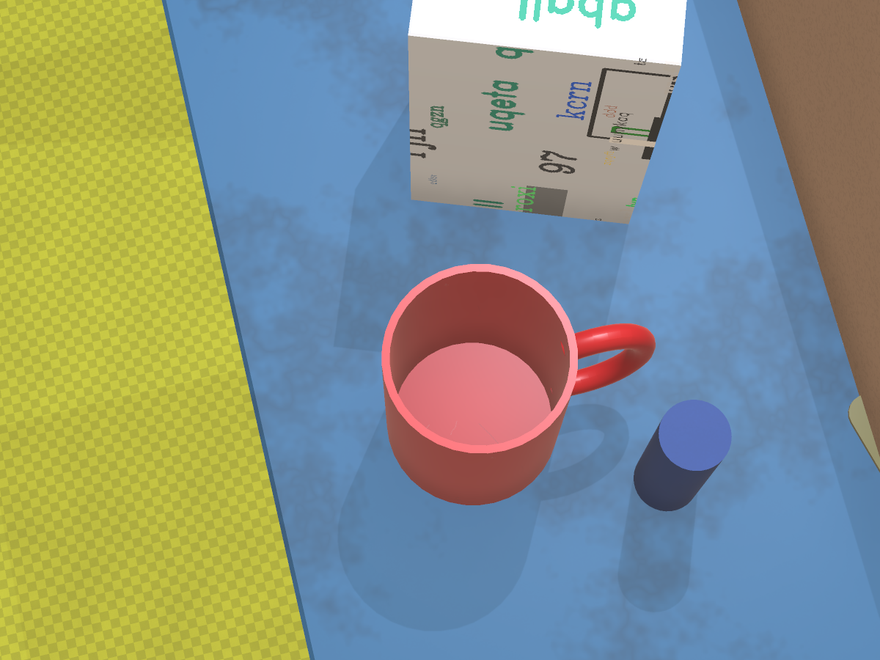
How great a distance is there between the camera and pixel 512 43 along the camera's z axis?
2.038 ft

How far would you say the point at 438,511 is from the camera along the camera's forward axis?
0.74 m

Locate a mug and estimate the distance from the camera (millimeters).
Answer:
(489, 379), 754 millimeters

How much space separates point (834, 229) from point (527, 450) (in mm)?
175

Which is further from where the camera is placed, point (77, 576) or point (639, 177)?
point (77, 576)

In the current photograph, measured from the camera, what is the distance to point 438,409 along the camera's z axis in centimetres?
75.1

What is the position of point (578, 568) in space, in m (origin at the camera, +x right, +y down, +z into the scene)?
(0.057, 0.099, 0.736)

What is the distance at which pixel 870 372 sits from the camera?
0.74 metres

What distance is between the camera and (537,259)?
2.539 feet

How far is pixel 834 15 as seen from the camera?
68.2 cm

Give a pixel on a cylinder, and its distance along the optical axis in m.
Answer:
[682, 455], 0.665 m

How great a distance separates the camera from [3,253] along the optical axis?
1.64 meters

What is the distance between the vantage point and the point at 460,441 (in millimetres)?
747

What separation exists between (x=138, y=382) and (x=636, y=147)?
0.98 metres

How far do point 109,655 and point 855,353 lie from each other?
950 mm

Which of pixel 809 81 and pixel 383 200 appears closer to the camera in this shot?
pixel 809 81

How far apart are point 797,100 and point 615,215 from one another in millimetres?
91

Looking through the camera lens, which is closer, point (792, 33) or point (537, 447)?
point (537, 447)

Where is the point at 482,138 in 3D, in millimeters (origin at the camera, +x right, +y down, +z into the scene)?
(17, -76, 705)
